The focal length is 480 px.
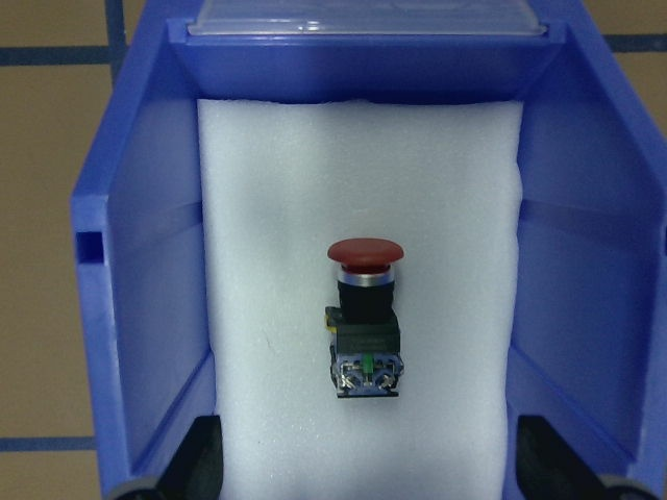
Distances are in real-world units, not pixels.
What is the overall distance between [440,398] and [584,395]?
0.307ft

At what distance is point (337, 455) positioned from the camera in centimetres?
28.5

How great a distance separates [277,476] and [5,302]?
19.7 centimetres

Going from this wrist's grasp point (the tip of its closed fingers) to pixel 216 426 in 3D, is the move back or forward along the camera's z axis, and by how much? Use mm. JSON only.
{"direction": "back", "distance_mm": 22}

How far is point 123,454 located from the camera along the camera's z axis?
0.17 meters

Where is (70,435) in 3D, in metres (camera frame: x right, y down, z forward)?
(-0.172, 0.119, 0.312)

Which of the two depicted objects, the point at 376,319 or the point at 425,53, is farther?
the point at 376,319

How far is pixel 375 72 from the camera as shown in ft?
0.76

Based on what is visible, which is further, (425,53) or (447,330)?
(447,330)

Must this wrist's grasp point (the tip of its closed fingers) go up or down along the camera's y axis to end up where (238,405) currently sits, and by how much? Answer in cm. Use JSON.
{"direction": "down", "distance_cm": 3.1}

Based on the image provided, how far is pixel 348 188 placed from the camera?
10.22 inches

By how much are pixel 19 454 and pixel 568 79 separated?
1.264 feet

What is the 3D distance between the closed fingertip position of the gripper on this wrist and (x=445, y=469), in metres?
0.16

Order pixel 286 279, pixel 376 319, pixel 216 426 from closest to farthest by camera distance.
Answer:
1. pixel 216 426
2. pixel 376 319
3. pixel 286 279

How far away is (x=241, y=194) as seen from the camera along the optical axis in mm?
258

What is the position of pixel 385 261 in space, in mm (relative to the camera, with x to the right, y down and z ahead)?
(23, 5, 231)

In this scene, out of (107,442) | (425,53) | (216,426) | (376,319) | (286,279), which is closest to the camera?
(216,426)

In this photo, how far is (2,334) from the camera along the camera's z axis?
0.30m

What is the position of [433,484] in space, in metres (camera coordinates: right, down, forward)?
(0.058, 0.140, 0.290)

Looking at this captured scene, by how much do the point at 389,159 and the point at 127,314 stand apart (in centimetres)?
15.2

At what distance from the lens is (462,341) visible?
27.7cm

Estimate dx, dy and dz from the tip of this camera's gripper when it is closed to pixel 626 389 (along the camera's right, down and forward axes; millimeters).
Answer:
(93, -8, 15)

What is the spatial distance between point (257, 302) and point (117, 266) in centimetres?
11.4

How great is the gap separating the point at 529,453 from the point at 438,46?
0.17 meters

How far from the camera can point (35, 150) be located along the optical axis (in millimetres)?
280

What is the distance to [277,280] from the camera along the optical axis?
0.27 metres

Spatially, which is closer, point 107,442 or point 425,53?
point 107,442
